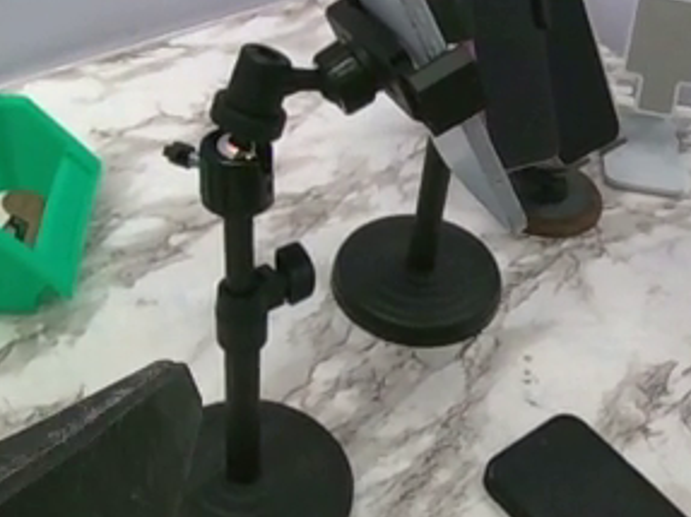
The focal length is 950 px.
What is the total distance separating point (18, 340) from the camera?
1.896ft

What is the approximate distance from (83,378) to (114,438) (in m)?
0.452

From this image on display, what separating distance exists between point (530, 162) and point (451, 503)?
0.624ft

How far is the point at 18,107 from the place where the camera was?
0.613 m

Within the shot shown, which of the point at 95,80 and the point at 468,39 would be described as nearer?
the point at 468,39

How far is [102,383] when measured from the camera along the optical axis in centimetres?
56.0

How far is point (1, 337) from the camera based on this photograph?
57.9 centimetres

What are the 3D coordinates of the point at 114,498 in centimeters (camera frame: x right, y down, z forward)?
(-2.9, 3.1, 12.7)

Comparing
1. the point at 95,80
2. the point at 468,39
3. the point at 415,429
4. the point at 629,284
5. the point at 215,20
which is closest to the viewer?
the point at 468,39

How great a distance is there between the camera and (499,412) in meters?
0.560

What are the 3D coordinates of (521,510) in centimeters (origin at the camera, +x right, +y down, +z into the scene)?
(9.4, 13.6, 50.0)

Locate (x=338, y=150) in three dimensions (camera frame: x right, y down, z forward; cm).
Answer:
(-0.4, -8.3, 73.6)

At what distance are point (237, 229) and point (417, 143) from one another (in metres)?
0.388

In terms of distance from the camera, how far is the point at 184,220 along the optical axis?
2.177 ft

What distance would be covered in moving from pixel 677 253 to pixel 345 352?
0.270 m

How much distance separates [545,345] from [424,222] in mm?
112

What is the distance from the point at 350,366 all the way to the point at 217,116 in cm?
25.7

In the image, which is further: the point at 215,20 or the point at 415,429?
the point at 215,20

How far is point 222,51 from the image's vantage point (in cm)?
82.1

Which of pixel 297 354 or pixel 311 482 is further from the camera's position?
pixel 297 354

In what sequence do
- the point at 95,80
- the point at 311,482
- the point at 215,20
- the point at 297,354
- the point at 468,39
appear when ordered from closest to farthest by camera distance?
the point at 468,39, the point at 311,482, the point at 297,354, the point at 95,80, the point at 215,20

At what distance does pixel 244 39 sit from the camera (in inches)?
33.07

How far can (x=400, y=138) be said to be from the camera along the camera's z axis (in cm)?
75.4
